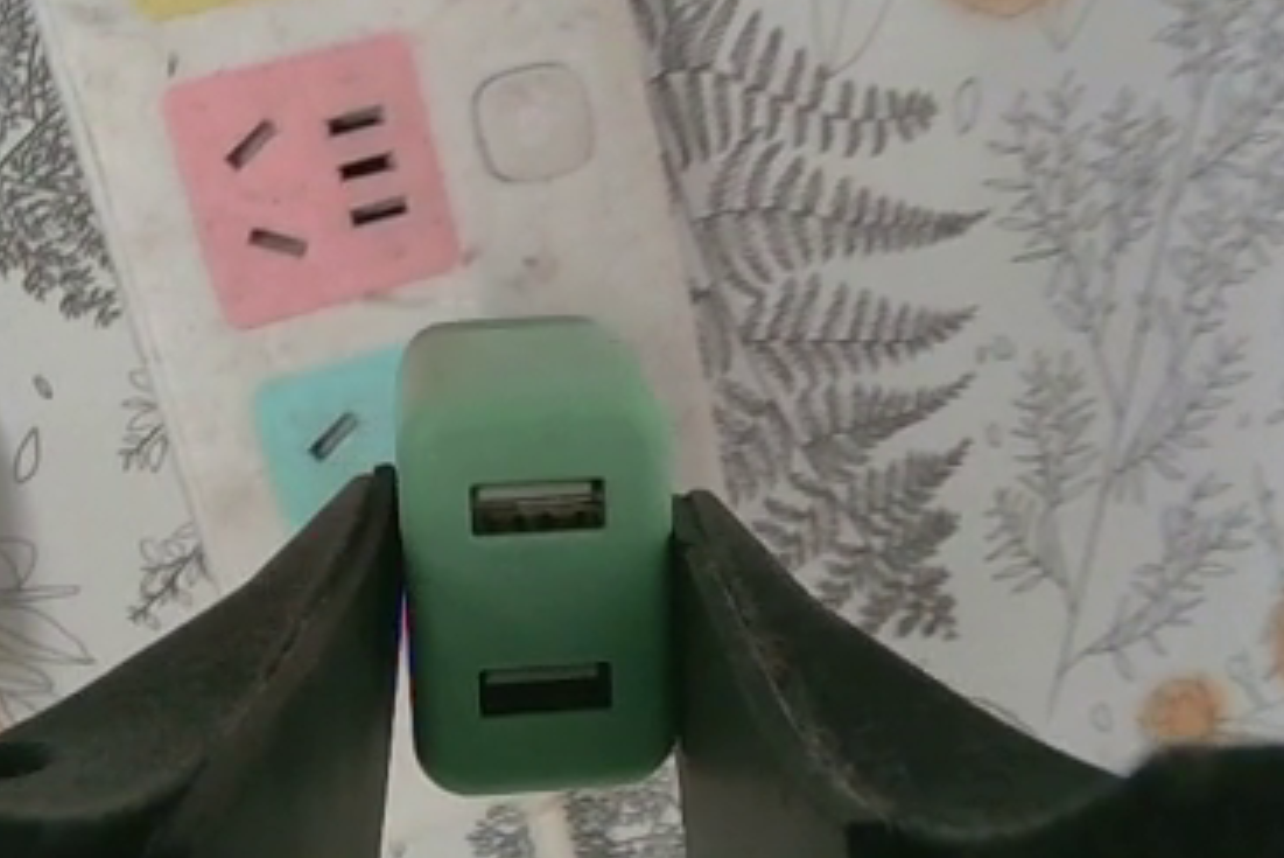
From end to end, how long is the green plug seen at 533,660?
approx. 4.8 cm
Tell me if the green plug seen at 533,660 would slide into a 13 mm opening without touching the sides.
no
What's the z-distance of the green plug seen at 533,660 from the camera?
approx. 12.9 cm
